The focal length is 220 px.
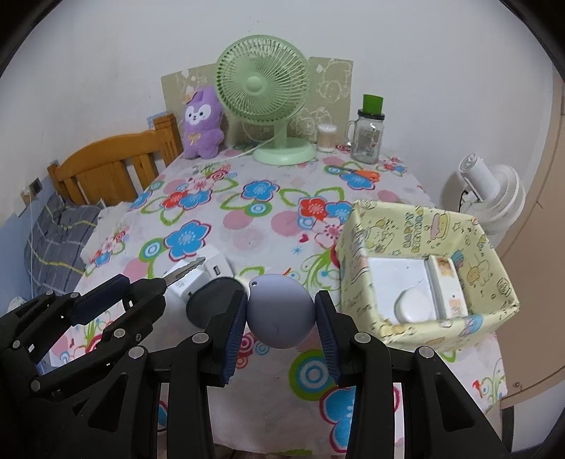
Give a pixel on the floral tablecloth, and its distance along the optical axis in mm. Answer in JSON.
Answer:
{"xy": [254, 218], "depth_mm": 373}

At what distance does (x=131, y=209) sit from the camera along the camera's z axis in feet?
1.40

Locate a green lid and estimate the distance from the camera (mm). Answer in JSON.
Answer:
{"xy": [372, 105], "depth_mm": 419}

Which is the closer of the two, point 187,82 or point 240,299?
point 240,299

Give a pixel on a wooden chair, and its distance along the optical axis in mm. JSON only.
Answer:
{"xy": [113, 166], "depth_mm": 674}

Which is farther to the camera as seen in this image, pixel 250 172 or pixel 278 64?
pixel 250 172

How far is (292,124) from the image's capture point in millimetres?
605

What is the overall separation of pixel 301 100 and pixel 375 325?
43.1 cm

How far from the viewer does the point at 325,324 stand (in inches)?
3.62

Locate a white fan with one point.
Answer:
(491, 194)

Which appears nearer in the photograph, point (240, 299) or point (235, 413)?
point (240, 299)

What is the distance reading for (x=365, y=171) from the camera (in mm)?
492

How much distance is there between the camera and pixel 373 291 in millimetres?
153

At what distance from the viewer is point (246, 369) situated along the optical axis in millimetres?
201

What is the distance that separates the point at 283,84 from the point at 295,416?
1.682 ft

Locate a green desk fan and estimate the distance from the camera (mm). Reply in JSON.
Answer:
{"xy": [264, 88], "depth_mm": 353}

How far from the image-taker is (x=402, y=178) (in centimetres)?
47.5

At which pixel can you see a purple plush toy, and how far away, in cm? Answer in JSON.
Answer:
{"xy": [203, 123], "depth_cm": 52.1}

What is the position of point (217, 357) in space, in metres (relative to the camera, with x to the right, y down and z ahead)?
(-0.024, 0.043, 0.071)

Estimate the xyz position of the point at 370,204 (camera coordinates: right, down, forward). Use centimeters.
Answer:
(10.1, -4.2, 23.0)

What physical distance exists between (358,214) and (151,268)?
0.31 metres

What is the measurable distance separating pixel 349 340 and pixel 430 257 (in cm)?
26.2

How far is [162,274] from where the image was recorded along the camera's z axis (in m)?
0.29
